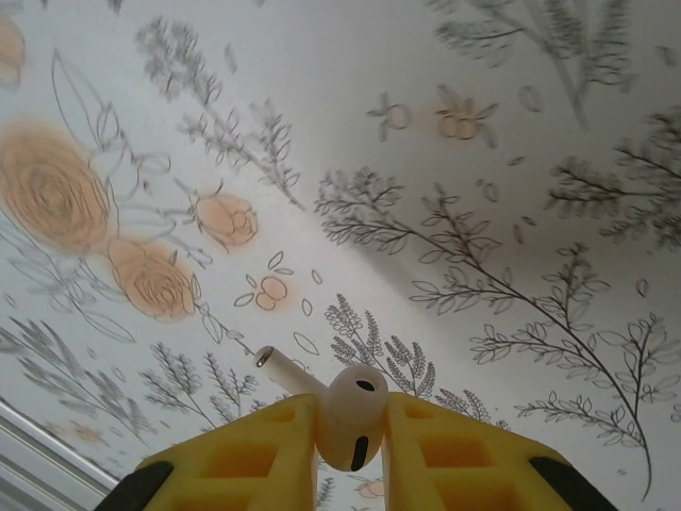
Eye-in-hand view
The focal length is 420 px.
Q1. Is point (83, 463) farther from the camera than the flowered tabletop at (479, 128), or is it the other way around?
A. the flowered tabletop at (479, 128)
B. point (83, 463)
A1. B

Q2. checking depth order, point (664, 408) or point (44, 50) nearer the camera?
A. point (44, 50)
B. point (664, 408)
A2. A

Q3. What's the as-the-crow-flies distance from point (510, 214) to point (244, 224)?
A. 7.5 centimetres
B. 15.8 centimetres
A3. A

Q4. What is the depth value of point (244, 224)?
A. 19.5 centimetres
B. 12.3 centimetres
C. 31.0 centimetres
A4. B

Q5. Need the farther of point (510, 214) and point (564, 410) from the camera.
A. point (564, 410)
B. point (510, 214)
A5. A

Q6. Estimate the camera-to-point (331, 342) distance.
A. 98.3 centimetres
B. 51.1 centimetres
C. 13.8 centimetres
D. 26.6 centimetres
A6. C

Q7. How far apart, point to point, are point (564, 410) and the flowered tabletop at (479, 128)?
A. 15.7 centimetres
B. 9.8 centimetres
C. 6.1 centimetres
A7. B

